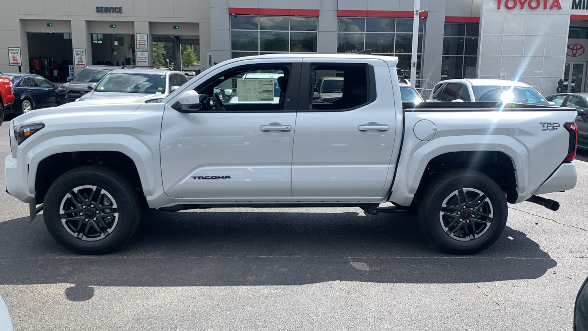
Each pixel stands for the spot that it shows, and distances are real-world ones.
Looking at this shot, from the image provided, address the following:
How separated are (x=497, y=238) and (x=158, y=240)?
3595 mm

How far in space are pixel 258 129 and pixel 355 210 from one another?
8.51 ft

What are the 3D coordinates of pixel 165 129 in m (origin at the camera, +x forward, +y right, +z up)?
(4.72, -1.23, 0.34)

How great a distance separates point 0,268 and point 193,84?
2.47 m

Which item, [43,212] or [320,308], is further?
[43,212]

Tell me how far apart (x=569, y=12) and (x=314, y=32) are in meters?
14.0

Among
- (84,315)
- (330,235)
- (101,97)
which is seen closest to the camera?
(84,315)

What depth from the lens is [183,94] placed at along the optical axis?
15.1ft

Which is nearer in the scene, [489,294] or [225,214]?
[489,294]

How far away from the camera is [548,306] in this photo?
3.96m

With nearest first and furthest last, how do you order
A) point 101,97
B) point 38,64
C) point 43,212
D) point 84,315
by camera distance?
point 84,315 → point 43,212 → point 101,97 → point 38,64

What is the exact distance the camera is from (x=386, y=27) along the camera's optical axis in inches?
1086

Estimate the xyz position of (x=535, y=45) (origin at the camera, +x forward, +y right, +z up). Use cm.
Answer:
(2711, 1338, 665)

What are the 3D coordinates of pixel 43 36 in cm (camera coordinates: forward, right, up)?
(4094, -2094, 1075)

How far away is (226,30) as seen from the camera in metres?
27.1

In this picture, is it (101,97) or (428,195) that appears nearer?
(428,195)

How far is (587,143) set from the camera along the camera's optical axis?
12086 millimetres

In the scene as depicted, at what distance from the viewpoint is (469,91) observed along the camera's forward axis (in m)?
11.6

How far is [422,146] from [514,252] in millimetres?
1586

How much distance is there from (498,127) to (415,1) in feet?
64.0

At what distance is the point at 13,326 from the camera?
11.7 ft

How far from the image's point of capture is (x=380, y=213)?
6684mm

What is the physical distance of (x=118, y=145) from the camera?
15.3 feet
